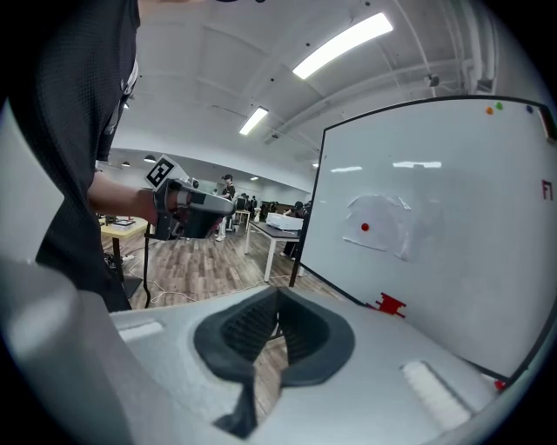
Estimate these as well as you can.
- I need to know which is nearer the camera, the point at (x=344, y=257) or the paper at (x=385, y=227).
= paper at (x=385, y=227)
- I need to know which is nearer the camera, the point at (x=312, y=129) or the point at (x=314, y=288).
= point at (x=314, y=288)
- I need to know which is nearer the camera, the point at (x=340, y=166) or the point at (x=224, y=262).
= point at (x=340, y=166)
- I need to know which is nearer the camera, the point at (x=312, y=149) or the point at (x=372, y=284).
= point at (x=372, y=284)
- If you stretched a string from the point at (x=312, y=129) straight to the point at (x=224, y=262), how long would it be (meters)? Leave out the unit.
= 4.35
